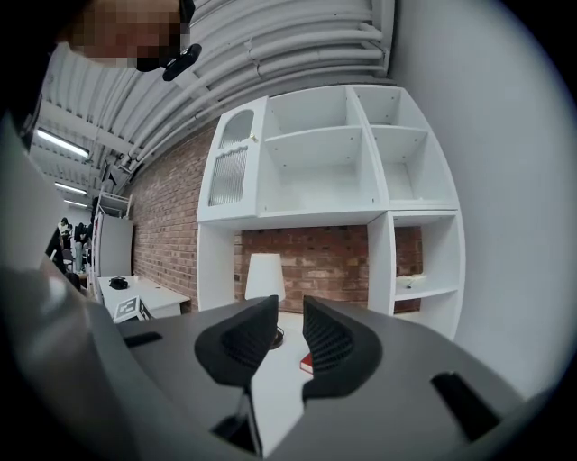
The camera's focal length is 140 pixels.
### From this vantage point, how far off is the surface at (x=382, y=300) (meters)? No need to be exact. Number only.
0.36

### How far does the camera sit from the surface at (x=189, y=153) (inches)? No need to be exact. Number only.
47

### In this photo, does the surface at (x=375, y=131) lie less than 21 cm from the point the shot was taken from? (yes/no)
No.

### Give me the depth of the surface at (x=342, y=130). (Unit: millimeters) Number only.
430

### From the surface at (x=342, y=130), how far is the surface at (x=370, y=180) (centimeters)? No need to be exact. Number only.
22

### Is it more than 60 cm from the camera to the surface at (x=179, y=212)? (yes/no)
Yes.

